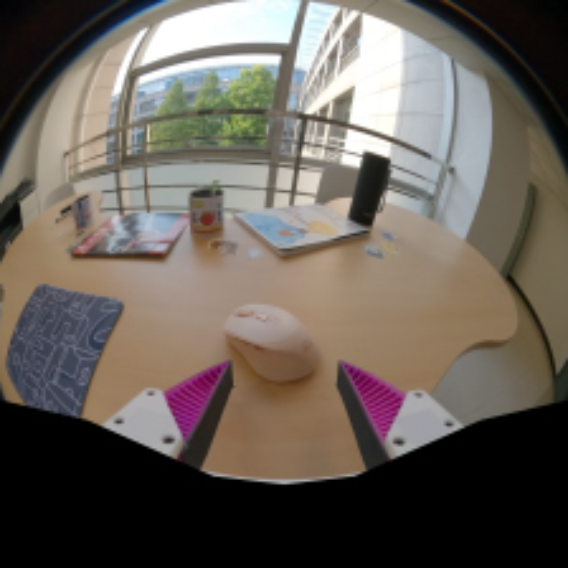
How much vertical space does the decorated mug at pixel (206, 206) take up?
0.082 meters

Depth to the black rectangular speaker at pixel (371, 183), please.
0.527 meters

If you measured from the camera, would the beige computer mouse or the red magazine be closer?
the beige computer mouse

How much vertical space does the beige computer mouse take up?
0.038 meters

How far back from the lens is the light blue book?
0.474 meters

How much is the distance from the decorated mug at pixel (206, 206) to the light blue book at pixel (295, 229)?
0.195 meters

